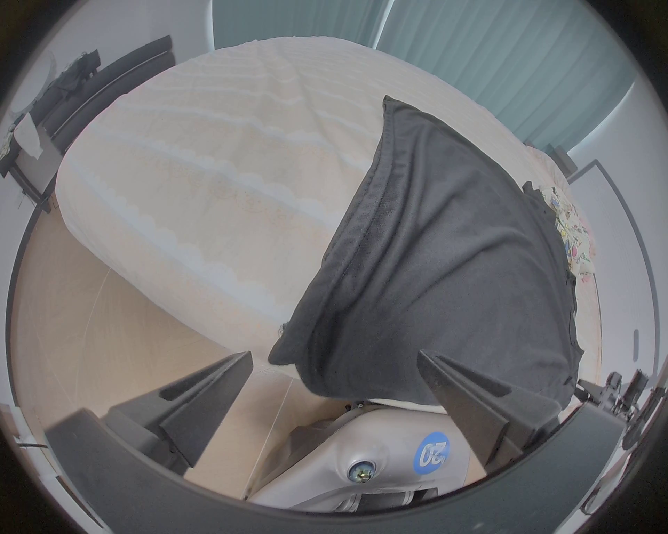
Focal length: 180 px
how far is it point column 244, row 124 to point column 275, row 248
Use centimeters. approx 16.1 cm
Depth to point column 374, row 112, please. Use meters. I'd say 0.219 m.
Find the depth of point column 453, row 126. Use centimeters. Point column 453, row 126 sits about 29.3 cm away.
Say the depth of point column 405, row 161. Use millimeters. I'd estimate 178 mm.
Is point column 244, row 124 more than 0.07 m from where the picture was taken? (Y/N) Y.
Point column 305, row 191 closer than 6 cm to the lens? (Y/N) N.
